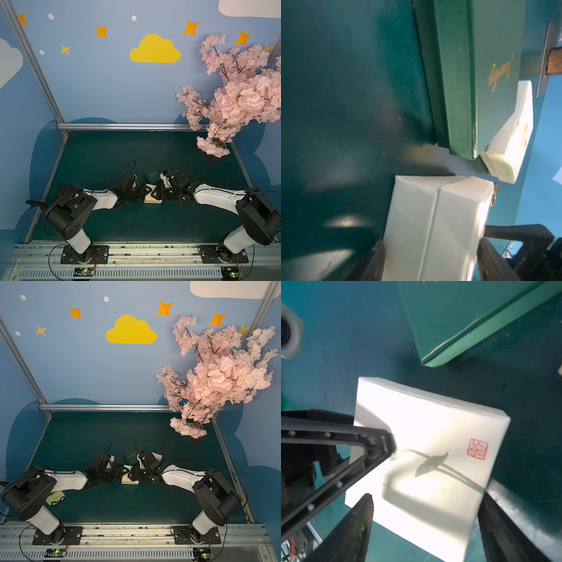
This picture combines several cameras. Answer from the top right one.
the white box seen at (x=426, y=230) L-R distance from jaws: 3 millimeters to the left
